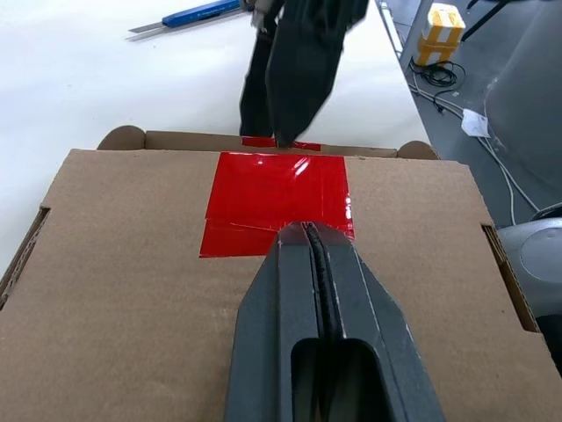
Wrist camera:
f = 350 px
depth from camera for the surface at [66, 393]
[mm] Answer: 79 mm
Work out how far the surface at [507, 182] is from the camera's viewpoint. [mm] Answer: 1095 mm
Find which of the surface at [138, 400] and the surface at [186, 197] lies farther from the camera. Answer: the surface at [186, 197]
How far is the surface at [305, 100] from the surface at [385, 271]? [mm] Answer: 63 mm
